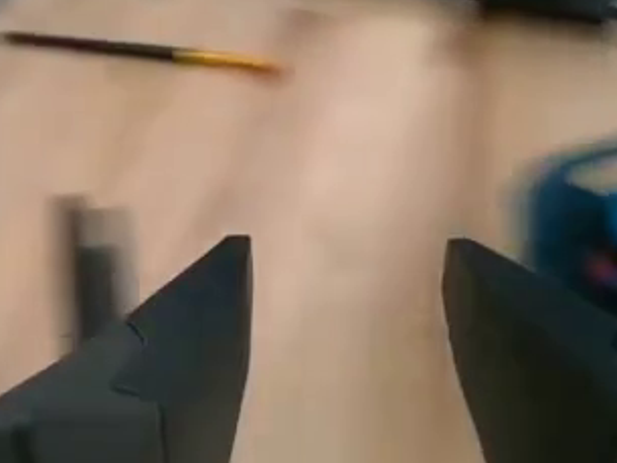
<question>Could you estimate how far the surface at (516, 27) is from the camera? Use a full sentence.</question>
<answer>In this image, the depth of the surface at (516, 27) is roughly 42.8 cm.</answer>
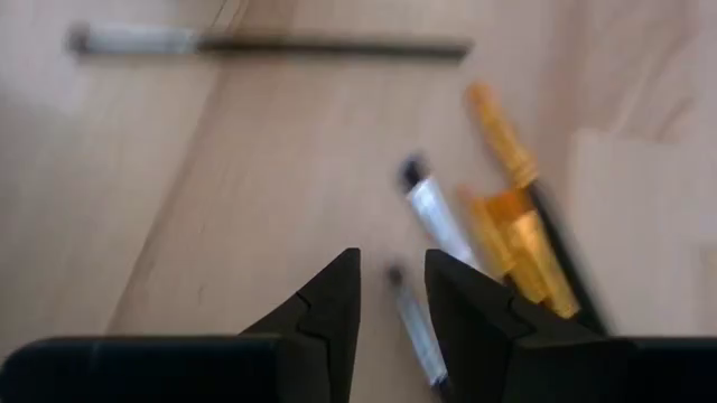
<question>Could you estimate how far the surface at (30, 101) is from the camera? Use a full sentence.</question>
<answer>In this image, the depth of the surface at (30, 101) is roughly 13.6 cm.</answer>
